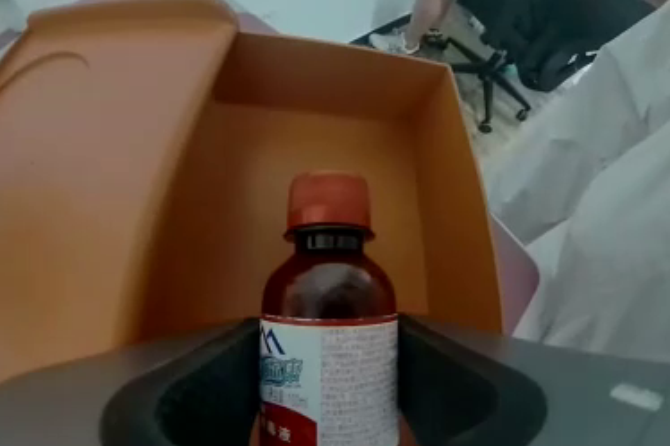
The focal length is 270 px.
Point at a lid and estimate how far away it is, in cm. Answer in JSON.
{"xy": [323, 197], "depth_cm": 9.4}
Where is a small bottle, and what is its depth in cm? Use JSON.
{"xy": [326, 330], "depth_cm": 7.5}
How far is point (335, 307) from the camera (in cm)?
7.9
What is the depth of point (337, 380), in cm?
7.2
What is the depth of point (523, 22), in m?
0.72
